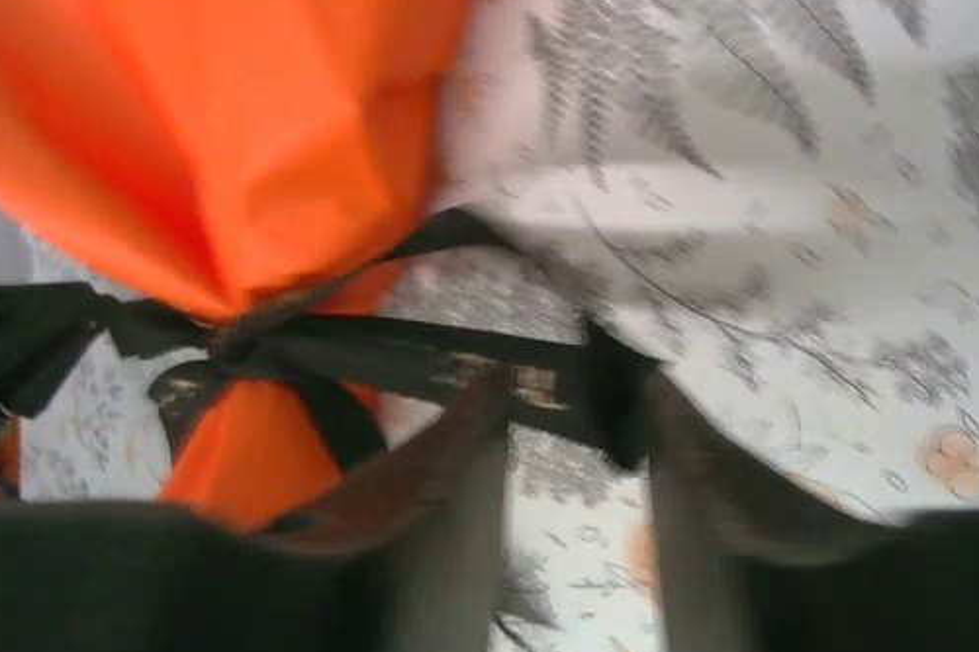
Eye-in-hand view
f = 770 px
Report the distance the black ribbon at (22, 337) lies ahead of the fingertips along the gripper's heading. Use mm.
148
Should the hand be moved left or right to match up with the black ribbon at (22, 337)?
left
